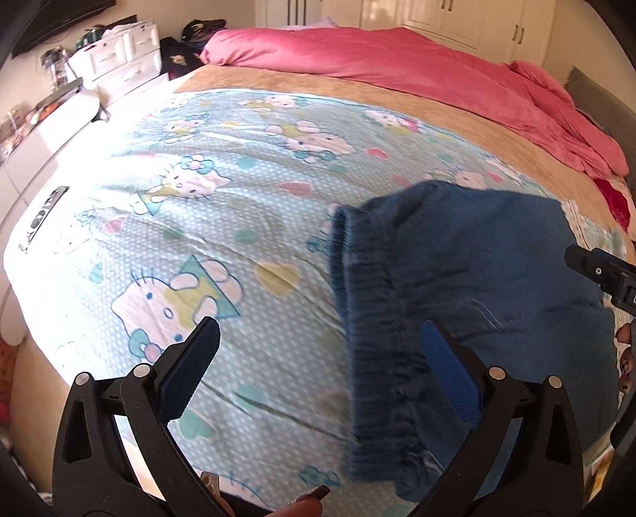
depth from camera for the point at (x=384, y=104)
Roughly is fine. Approx. 42 centimetres
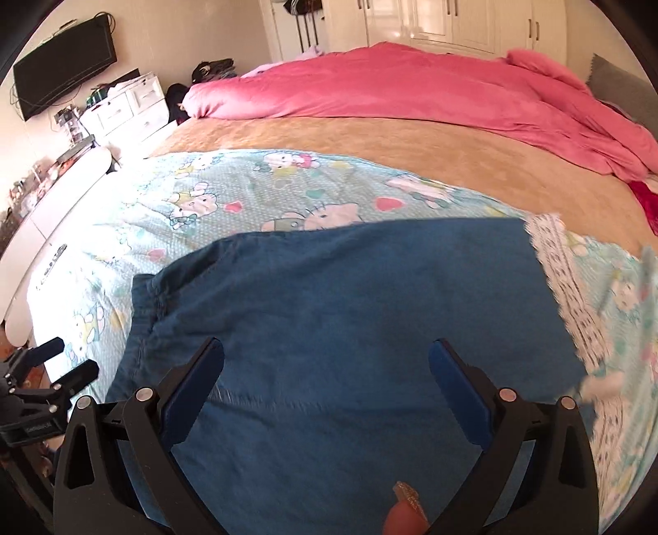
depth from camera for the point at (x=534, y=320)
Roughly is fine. Approx. 18 centimetres
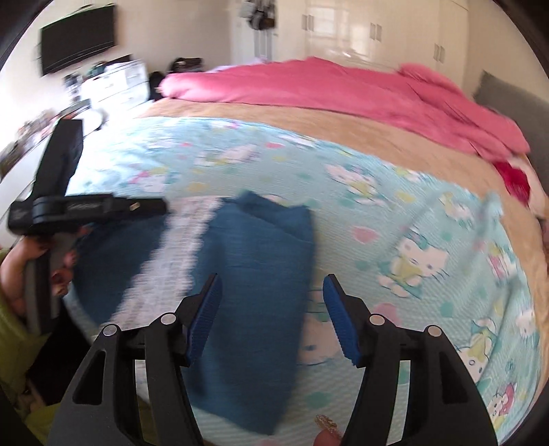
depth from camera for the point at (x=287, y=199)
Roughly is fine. Approx. 29 centimetres
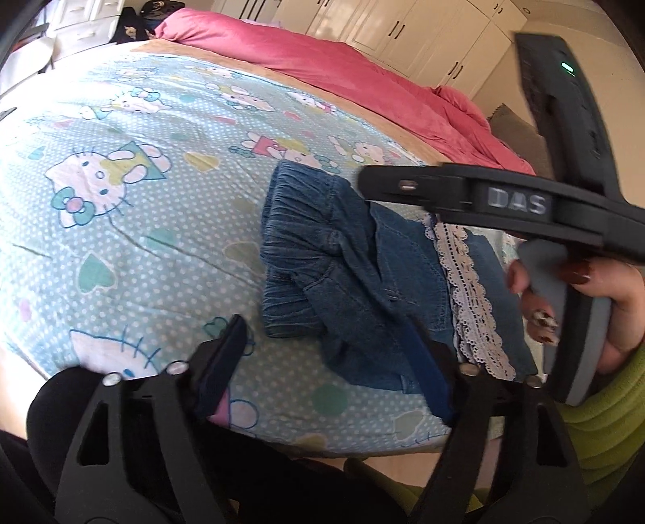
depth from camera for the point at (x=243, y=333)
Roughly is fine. Approx. 10 centimetres
